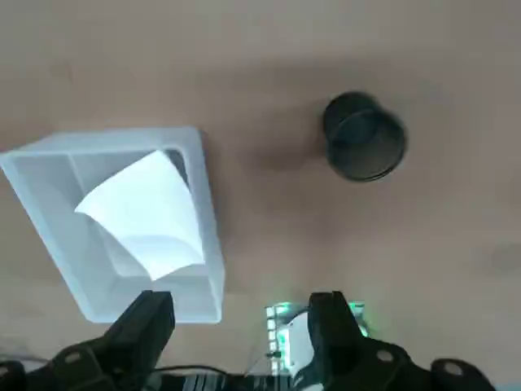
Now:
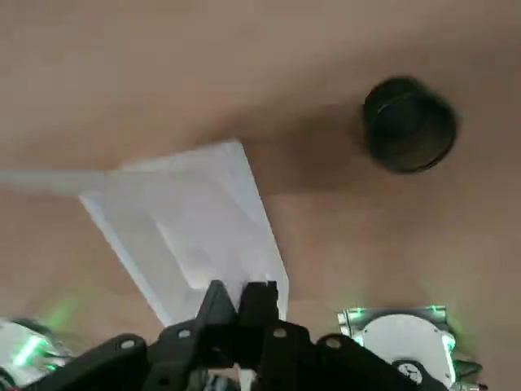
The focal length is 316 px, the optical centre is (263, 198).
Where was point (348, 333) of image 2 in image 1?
[274, 327]
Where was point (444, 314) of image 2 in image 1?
[360, 309]
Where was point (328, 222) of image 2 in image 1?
[273, 220]
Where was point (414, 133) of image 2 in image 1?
[363, 146]
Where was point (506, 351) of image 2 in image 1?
[404, 341]
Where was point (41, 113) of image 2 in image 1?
out of view
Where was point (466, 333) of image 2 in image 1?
[375, 327]
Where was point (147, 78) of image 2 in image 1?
[101, 44]
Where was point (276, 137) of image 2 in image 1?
[235, 130]
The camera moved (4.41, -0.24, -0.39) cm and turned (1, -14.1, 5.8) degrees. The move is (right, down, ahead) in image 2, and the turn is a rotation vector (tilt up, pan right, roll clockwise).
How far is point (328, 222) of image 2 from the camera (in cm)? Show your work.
Match in image 1: (273, 220)
Lens distortion: small
With the camera's turn undone = (273, 220) rotated by (-1, 14.1, -5.8) degrees = (356, 221)
Parallax in x = 356 − 328 = 28 px
Pixels from centre = 356 − 263 = 93 px
Depth = (focal length × move right − pixels from centre × move ahead) / parallax = (316 × 4.41 − 93 × (-0.39)) / 28 = (1393.56 − (-36.27)) / 28 = 1429.83 / 28 = 51.1 cm
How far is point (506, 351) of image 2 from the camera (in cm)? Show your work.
Match in image 1: (404, 341)
Lens distortion: small
With the camera's turn undone = (404, 341) rotated by (-1, 14.1, -5.8) degrees = (531, 351)
Parallax in x = 531 − 506 = 25 px
Pixels from centre = 531 − 263 = 268 px
Depth = (focal length × move right − pixels from centre × move ahead) / parallax = (316 × 4.41 − 268 × (-0.39)) / 25 = (1393.56 − (-104.52)) / 25 = 1498.08 / 25 = 59.9 cm
